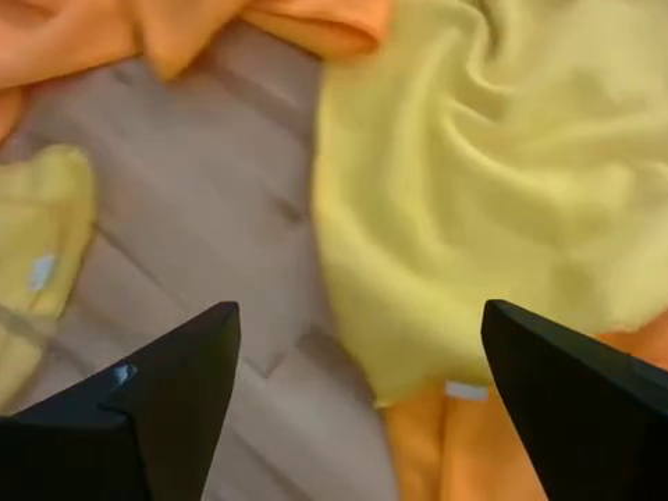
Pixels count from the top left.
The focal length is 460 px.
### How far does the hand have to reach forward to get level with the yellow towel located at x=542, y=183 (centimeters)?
17.0 cm

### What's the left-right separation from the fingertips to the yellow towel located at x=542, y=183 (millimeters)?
right 114 mm

